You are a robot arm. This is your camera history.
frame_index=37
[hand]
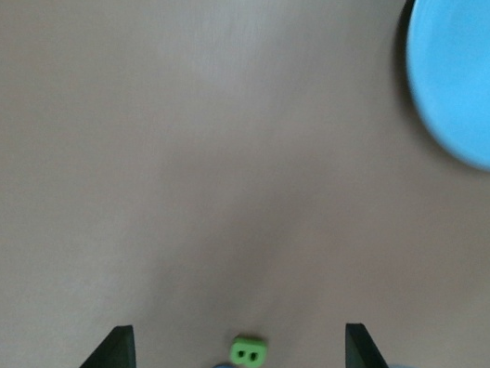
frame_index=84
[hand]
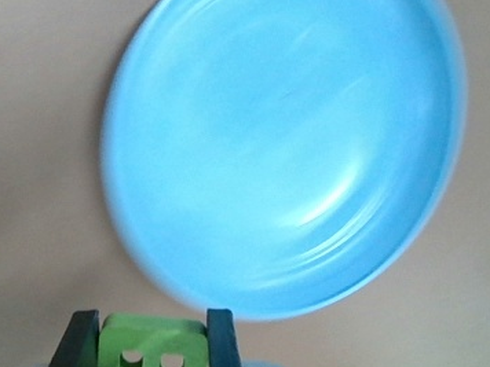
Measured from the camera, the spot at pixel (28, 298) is 0.257 m away.
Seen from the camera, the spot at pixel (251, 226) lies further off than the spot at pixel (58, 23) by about 0.068 m.
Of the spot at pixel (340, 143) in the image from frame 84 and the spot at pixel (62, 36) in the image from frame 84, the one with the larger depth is the spot at pixel (340, 143) in the image from frame 84.
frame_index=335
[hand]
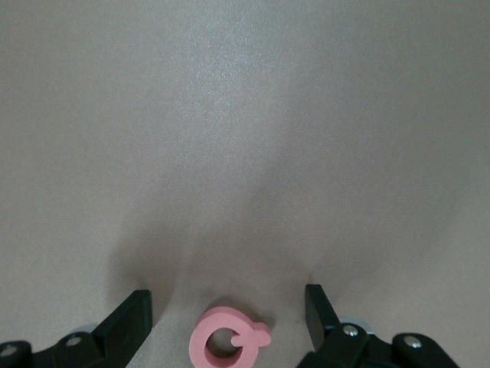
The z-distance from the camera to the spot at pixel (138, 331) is 0.135 m.
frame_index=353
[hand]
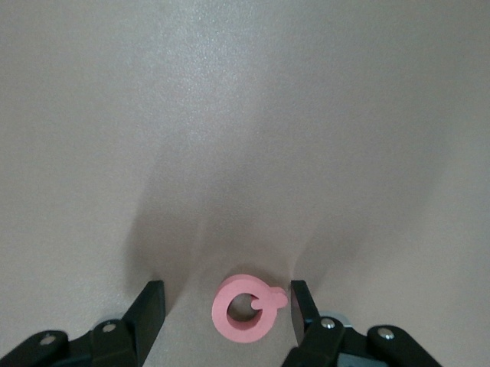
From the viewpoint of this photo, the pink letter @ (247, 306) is 0.156 m away.
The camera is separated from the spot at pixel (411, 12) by 0.157 m.
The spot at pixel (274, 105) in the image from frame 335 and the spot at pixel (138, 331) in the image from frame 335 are 0.126 m apart.
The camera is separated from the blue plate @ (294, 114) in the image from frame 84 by 0.284 m.
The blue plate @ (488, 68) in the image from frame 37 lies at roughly 0.283 m from the camera.
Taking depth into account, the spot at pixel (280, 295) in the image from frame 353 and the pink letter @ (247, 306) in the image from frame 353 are 0.020 m apart.
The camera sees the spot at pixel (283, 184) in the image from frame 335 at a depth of 0.151 m.
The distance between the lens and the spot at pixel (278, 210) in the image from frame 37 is 0.305 m.
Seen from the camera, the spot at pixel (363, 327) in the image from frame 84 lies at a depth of 0.358 m.
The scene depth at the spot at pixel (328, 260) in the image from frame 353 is 0.159 m.
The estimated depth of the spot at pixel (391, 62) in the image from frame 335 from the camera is 0.153 m.
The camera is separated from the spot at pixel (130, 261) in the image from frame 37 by 0.310 m.
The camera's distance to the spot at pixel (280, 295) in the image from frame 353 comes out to 0.149 m.
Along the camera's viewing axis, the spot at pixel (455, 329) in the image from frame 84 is 0.396 m out.
